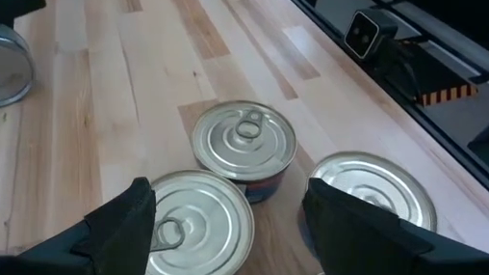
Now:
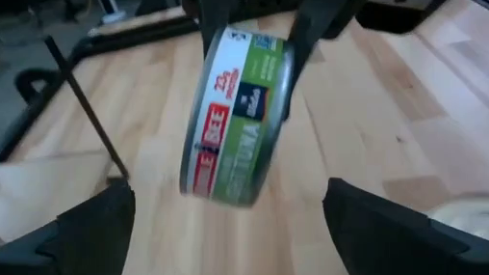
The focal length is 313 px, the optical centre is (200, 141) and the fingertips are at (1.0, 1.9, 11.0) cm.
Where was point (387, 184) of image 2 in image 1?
[181, 108]
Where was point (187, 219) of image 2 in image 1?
out of view
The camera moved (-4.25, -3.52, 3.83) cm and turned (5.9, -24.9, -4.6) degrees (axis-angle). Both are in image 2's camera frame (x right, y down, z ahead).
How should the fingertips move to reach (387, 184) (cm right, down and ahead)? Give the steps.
Same point in image 1: (181, 108)
Lens distortion: small
Without the rotation = (181, 108) rotated by (-5.9, 24.9, 4.6) degrees = (324, 144)
Shift in x = 324 - 387 = -63 px
Pixels from centre = 324 - 200 = 124 px
Depth = (focal length * move right - pixels from centre * move ahead) / shift = (313 * (-4.25) - 124 * 3.83) / (-63) = (-1330.25 - 474.92) / (-63) = -1805.17 / (-63) = 28.7 cm
Right of the camera ~ 17.4 cm
Down from the camera ~ 4.0 cm
From the fingertips = (right, down, depth) - fingertips = (17.4, 4.0, 28.7) - (1.0, 1.9, 11.0) = (16.4, 2.1, 17.7) cm
Is that point where the fingertips would close? no
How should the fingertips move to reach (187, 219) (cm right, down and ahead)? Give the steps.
Same point in image 1: out of view, so can't triangulate
Estimated depth ~ 30.9 cm
Right of the camera = (x - centre x) * depth / focal length = (187 - 200) * 30.9 / 313 = -1.3 cm
Down from the camera = (y - centre y) * depth / focal length = (219 - 141) * 30.9 / 313 = 7.7 cm
From the fingertips = (right, down, depth) - fingertips = (-1.3, 7.7, 30.9) - (1.0, 1.9, 11.0) = (-2.3, 5.8, 19.9) cm
Is that point where the fingertips would close? no
